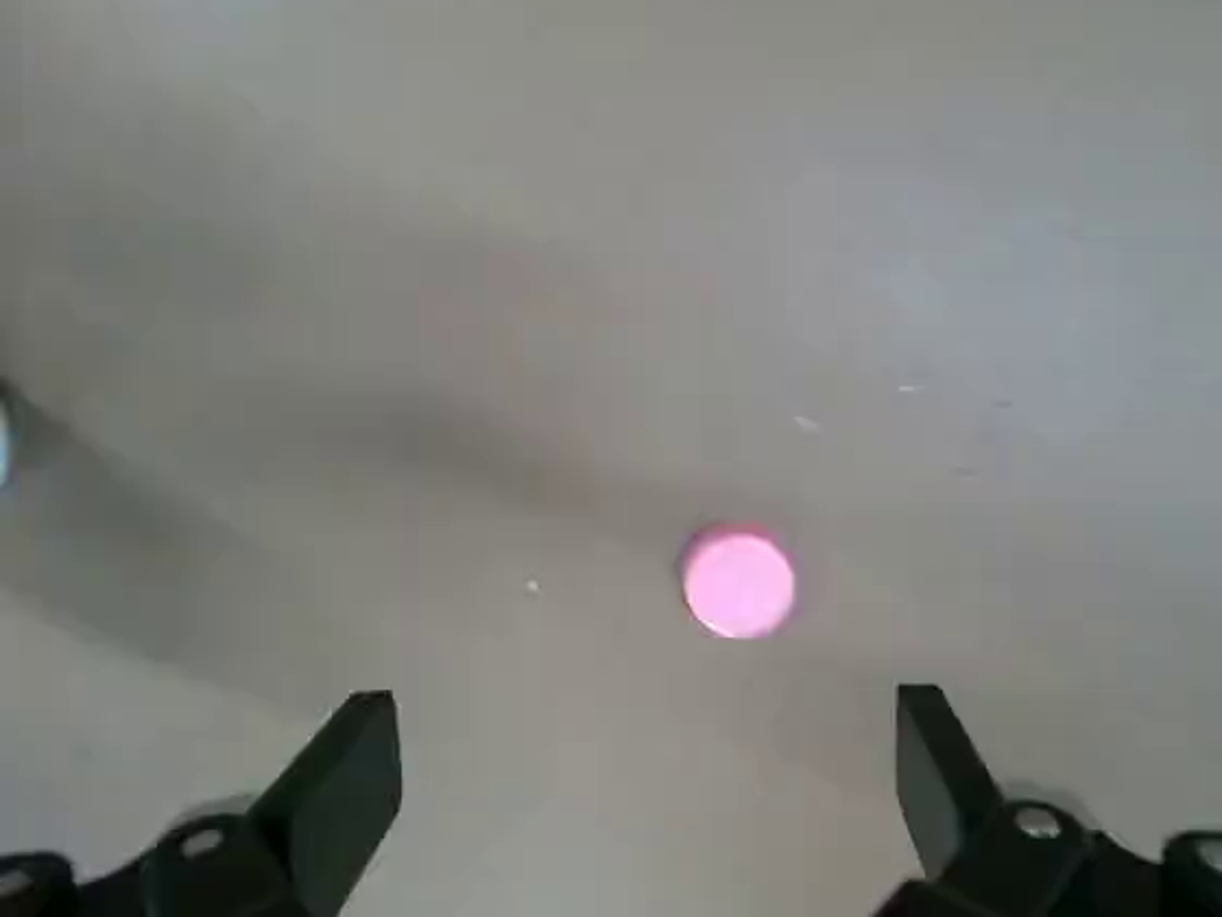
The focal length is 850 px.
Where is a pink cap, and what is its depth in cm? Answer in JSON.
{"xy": [738, 577], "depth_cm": 30.9}
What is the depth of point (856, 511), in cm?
32.2
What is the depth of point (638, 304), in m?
0.305
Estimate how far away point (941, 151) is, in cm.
30.4
